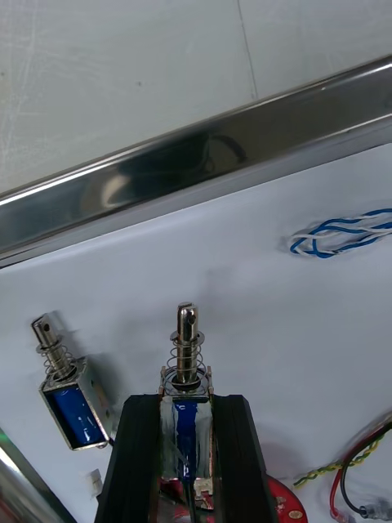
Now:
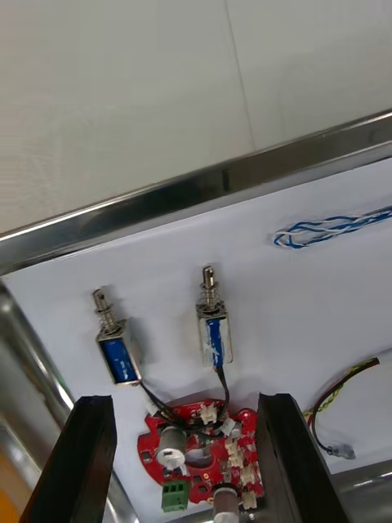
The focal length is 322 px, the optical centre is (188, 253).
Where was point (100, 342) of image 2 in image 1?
[45, 393]
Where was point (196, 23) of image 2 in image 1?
out of view
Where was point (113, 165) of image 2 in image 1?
[49, 139]
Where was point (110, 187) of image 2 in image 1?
[48, 172]
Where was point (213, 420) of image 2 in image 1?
[208, 489]
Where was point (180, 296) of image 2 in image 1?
[159, 324]
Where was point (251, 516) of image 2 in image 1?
out of view
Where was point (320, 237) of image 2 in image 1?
[359, 240]
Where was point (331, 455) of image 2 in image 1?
[367, 518]
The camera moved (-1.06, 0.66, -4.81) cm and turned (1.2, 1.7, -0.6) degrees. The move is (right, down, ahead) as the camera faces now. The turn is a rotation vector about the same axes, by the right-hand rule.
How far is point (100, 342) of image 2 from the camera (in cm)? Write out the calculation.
Match in image 1: (45, 393)
Lens distortion: small
With the camera's turn undone = (45, 393) rotated by (-1.2, -1.7, 0.6) degrees = (30, 402)
Parallax in x = 30 − 100 = -70 px
Pixels from centre = 30 − 188 = -158 px
Depth = (focal length × move right − pixels from centre × move ahead) / parallax = (322 × (-1.06) − (-158) × (-4.81)) / (-70) = (-341.32 − 759.98) / (-70) = -1101.3 / (-70) = 15.7 cm
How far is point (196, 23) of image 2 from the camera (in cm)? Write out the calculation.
Match in image 1: out of view, so can't triangulate
Estimated depth ≈ 12.7 cm
